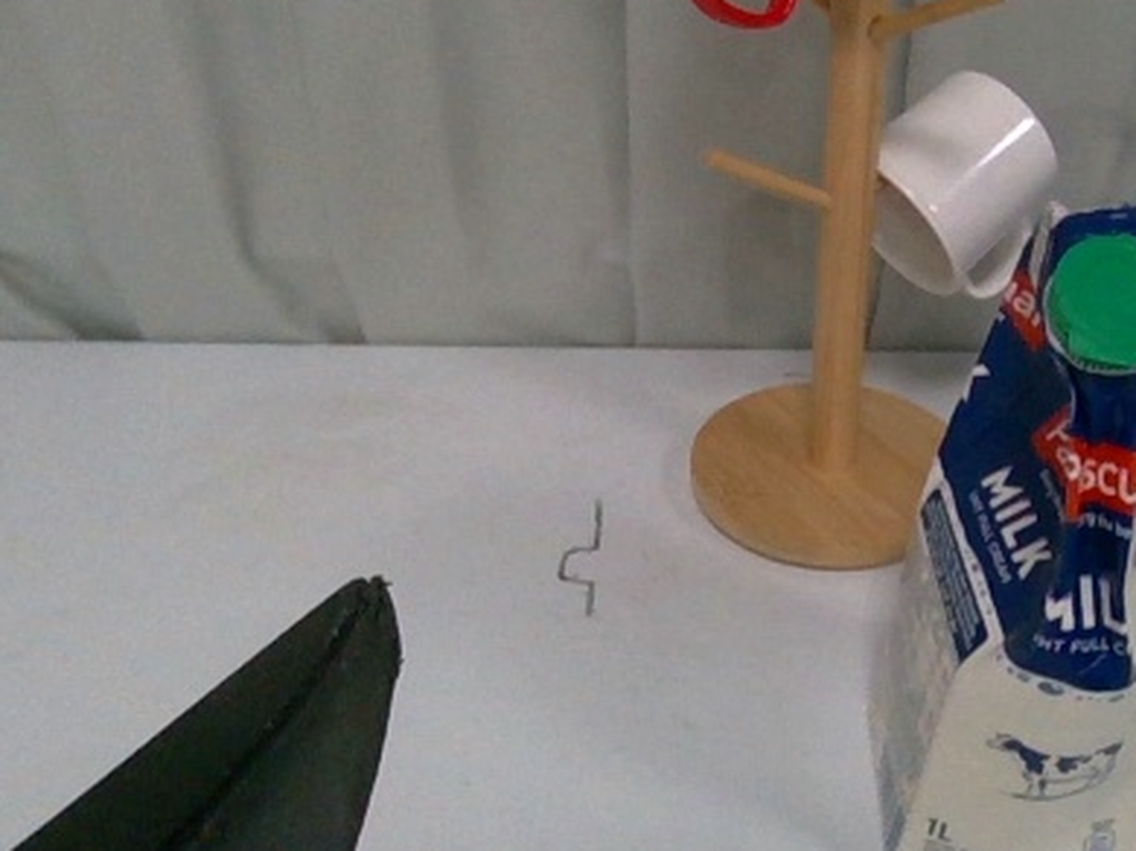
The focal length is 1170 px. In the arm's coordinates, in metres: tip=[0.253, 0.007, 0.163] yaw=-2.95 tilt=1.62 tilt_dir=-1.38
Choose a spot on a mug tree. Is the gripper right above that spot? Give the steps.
Mug tree: at (843, 269)
Where the gripper would land: below the picture
Gap right in the picture ≈ 0.037 m
Gap up in the picture ≈ 0.346 m
Picture right, in the arm's axes = (cos(yaw), sin(yaw)) = (cos(-2.95), sin(-2.95)) = (-0.982, -0.190)
Picture up, in the arm's axes = (-sin(yaw), cos(yaw)) = (0.190, -0.982)
Move = gap right * picture right + gap up * picture up = 0.037 * (-0.982, -0.190) + 0.346 * (0.190, -0.982) = (0.029, -0.347) m
Goal = tip + move = (0.253, 0.007) + (0.029, -0.347) = (0.282, -0.340) m
Distance to move = sqrt(0.029^2 + (-0.347)^2) = 0.348 m
Lined up (within 0.02 m)? 0.348 >= 0.02, so no
